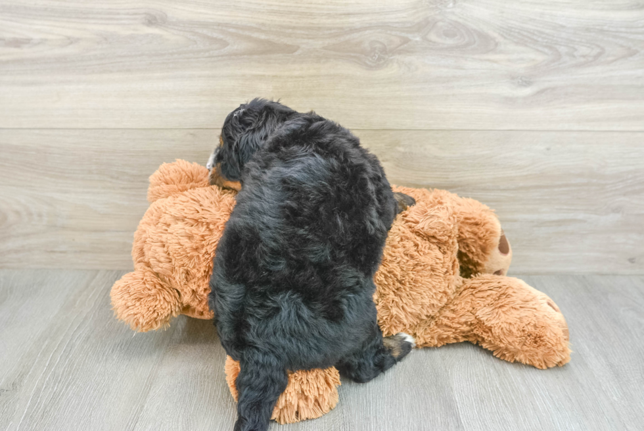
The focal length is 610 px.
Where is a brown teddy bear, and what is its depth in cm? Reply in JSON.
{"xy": [407, 295], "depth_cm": 72.4}
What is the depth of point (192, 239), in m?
0.697
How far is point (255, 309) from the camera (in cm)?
60.5
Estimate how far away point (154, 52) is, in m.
0.789
